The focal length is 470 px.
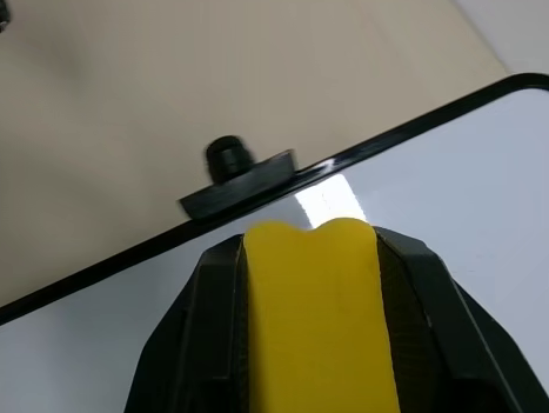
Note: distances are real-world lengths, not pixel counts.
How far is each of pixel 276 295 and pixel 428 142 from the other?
0.065 metres

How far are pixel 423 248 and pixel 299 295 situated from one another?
0.026m

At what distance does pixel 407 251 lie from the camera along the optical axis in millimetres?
87

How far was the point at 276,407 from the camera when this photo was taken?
3.09 inches

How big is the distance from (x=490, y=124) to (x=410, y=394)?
84 mm

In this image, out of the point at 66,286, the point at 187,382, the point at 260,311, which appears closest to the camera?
the point at 187,382

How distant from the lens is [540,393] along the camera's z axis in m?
0.062

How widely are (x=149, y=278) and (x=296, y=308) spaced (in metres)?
0.050

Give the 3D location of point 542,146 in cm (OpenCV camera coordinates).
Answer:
(7.1, -1.6, 12.4)

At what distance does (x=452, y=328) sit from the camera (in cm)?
6.7

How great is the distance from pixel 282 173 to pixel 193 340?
0.201 ft

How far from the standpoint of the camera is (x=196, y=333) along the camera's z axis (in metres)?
0.068

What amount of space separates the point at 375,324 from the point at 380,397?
0.044ft

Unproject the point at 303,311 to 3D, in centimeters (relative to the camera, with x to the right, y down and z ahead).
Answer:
(0.6, 2.0, 8.9)

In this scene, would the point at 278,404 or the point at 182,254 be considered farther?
the point at 182,254

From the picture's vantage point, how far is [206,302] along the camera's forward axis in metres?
0.075

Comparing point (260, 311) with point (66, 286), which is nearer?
point (260, 311)

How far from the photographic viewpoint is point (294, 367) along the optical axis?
83 millimetres

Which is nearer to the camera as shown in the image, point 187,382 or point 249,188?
point 187,382

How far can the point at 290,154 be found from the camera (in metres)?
0.120

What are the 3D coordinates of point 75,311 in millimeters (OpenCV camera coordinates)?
(-52, 27, 119)

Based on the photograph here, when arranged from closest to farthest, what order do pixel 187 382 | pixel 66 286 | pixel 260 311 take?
pixel 187 382
pixel 260 311
pixel 66 286

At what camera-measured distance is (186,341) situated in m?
0.067
